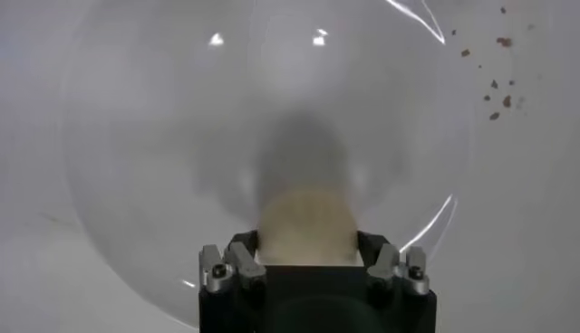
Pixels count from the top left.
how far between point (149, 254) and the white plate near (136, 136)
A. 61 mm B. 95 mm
B
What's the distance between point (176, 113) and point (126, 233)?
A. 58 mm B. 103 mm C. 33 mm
B
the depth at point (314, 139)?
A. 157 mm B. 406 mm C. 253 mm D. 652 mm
C
